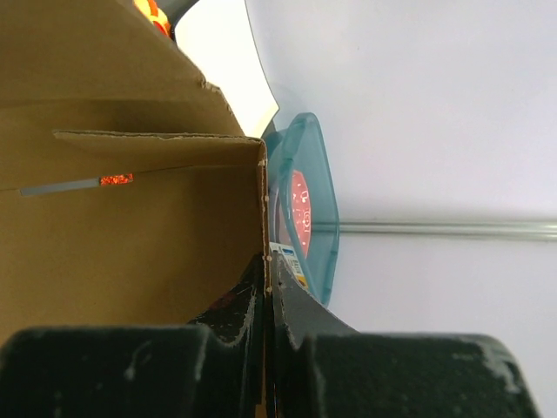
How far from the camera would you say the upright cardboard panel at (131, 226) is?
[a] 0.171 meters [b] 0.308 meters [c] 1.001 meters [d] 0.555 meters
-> a
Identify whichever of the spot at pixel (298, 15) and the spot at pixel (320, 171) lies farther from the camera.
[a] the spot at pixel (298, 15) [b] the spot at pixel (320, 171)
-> b
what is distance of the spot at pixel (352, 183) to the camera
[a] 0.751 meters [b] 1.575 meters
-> a
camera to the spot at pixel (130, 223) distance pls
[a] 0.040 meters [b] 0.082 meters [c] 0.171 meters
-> c
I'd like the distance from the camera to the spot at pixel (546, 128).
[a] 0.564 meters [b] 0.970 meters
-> a
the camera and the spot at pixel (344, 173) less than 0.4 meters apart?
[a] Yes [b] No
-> b
